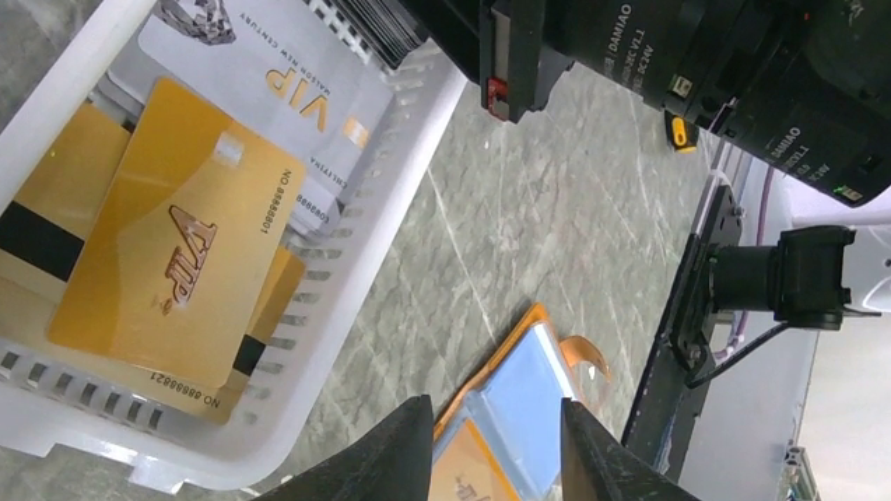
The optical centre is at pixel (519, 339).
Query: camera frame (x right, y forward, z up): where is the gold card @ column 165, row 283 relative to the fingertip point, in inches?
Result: (-4.1, 1.5, 1.4)
